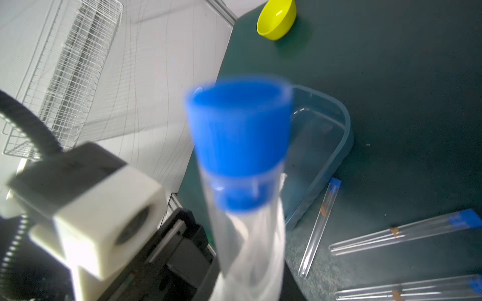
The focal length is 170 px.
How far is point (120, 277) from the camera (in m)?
0.098
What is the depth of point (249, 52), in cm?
56.7
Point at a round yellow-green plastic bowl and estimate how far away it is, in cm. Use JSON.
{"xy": [273, 29], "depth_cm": 43.5}
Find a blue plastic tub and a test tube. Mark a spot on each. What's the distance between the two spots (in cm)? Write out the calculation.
Blue plastic tub: at (322, 133), depth ≈ 31.0 cm
Test tube: at (332, 190), depth ≈ 27.4 cm
Offset in the image plane ≈ 9.0 cm
Depth offset = 31.0 − 27.4 = 3.6 cm
Distance = √(offset in the image plane² + depth offset²) = √(9.0² + 3.6²) = 9.7 cm
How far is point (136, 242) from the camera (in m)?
0.077
